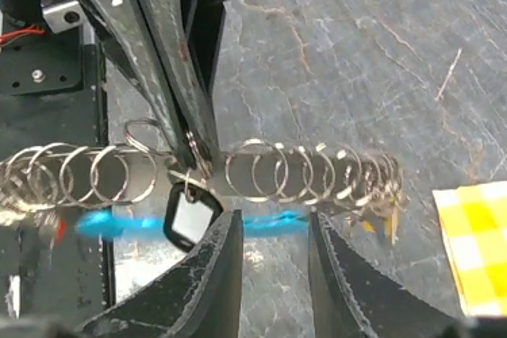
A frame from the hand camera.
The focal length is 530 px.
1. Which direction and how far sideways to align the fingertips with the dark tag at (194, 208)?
The off-center distance of the dark tag at (194, 208) from the gripper centerline is 2.9 centimeters left.
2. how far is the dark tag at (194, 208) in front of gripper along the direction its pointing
Projected onto the approach axis, the distance from the fingertips to the dark tag at (194, 208) comes to 2.3 centimeters.
